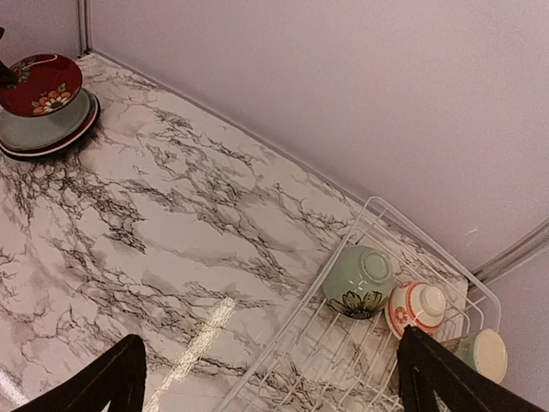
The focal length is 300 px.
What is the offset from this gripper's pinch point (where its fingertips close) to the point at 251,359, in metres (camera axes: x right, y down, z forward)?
(-0.021, 0.150, 0.256)

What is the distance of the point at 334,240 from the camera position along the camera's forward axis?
499 mm

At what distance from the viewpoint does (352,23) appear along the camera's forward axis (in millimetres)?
384

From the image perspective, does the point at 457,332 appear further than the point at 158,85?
No

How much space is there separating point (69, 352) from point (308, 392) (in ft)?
1.038

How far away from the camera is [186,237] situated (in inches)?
16.82

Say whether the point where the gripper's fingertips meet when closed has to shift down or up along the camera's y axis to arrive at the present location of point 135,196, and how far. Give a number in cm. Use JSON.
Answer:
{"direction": "up", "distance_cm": 6.4}

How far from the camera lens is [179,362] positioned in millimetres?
322

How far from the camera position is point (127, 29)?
1.920ft

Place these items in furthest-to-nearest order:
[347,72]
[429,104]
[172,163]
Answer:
1. [172,163]
2. [347,72]
3. [429,104]

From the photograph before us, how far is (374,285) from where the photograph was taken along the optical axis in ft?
1.221

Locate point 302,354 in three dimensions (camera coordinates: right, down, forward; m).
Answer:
(0.049, 0.206, 0.370)

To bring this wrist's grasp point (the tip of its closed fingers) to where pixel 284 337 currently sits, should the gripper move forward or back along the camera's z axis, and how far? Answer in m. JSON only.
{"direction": "forward", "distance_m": 0.285}

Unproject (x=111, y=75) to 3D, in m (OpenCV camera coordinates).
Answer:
(-0.378, -0.310, 0.604)

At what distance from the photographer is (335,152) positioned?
0.553 metres

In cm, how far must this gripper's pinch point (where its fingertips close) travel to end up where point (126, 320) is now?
31.6

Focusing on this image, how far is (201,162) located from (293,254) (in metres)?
0.229

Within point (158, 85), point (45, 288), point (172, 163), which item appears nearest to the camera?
point (45, 288)

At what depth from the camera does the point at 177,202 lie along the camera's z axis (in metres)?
0.459

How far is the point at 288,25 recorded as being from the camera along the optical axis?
17.08 inches

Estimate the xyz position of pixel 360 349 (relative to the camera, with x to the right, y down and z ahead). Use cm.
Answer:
(14.1, 21.9, 39.3)

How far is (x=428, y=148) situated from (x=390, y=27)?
0.693ft

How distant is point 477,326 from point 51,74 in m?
0.948

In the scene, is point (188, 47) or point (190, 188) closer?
point (190, 188)

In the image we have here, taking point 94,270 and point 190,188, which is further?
point 190,188

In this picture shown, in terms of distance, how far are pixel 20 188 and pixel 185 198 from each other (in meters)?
0.301

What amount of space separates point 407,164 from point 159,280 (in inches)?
17.86
